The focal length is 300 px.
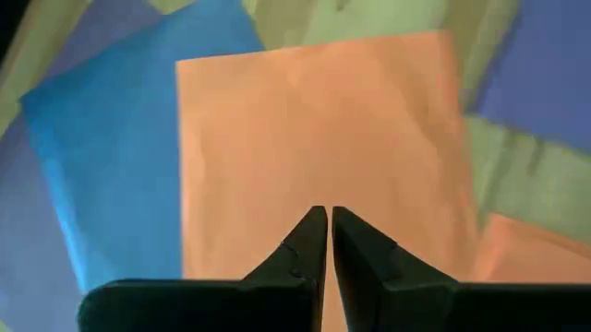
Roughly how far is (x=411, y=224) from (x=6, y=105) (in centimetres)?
38.7

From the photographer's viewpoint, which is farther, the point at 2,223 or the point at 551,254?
the point at 2,223

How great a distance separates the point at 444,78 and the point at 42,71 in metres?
0.366

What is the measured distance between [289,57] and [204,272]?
0.637 ft

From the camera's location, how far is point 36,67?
0.286 metres

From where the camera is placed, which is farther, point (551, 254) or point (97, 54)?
point (97, 54)

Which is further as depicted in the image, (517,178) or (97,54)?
(97,54)

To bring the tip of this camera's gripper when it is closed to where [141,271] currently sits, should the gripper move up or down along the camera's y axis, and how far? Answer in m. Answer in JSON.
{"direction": "down", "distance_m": 0.068}

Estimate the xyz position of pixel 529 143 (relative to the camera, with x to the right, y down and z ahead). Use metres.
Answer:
(0.176, -0.019, 0.225)

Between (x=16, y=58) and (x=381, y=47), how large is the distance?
0.347m

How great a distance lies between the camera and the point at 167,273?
0.250 m

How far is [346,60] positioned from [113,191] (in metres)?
0.233

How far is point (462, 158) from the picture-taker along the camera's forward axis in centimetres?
22.9

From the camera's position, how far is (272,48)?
25.8 centimetres

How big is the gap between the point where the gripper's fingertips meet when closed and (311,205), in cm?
13.2

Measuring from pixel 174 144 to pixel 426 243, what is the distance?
0.222m

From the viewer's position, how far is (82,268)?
0.259 metres

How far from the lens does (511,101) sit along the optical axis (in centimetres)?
22.9

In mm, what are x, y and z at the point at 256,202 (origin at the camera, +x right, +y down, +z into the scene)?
(-34, 28, 247)

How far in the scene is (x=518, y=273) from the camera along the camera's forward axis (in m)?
0.218

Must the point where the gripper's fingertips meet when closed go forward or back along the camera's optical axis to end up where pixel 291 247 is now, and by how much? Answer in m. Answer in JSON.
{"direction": "back", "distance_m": 0.037}

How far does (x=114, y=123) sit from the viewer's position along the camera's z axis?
10.60 inches

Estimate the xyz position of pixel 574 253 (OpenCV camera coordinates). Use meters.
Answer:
(0.200, 0.061, 0.214)

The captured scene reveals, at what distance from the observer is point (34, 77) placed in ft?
0.935

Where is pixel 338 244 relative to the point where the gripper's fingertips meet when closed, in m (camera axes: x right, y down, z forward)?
(0.002, 0.004, -0.020)
